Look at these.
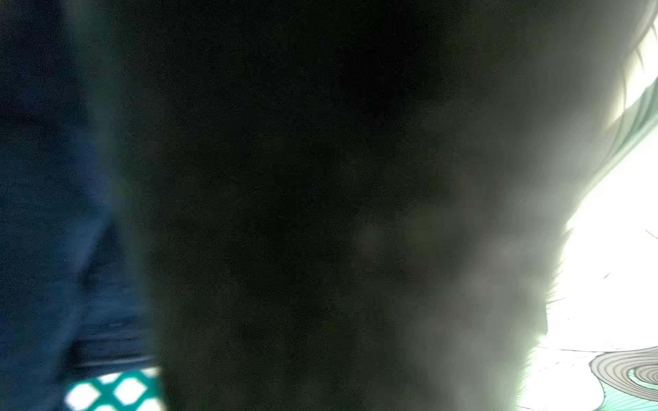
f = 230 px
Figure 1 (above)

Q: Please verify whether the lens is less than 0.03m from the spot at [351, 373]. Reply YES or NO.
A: NO
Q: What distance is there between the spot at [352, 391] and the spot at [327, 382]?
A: 0.008m
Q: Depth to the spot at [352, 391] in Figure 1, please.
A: 0.066m
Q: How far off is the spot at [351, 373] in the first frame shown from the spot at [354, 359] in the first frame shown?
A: 0.004m
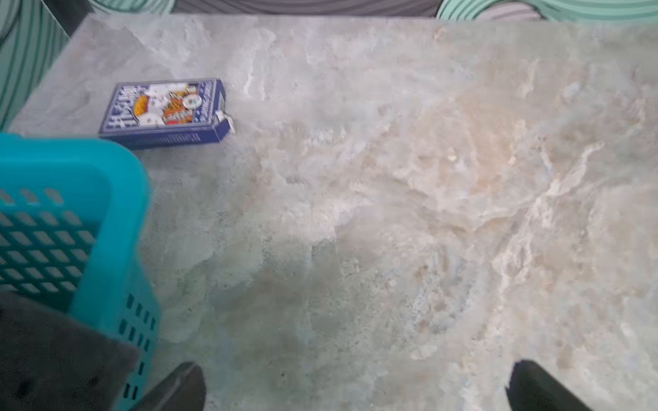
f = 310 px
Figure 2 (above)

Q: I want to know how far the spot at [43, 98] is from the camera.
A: 0.320m
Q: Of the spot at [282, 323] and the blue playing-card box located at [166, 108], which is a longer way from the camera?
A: the blue playing-card box located at [166, 108]
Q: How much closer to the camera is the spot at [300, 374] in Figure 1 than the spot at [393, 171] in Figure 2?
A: 0.189m
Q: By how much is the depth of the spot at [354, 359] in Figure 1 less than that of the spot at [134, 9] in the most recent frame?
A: 0.334m
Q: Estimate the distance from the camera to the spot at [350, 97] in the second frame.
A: 0.302m
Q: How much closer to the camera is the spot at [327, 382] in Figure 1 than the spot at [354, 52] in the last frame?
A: 0.273m
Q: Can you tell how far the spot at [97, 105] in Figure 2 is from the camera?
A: 0.312m
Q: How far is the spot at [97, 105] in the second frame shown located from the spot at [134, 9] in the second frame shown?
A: 0.163m
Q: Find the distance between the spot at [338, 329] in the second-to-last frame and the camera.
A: 0.086m
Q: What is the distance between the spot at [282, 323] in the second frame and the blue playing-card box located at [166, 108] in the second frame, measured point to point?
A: 0.195m
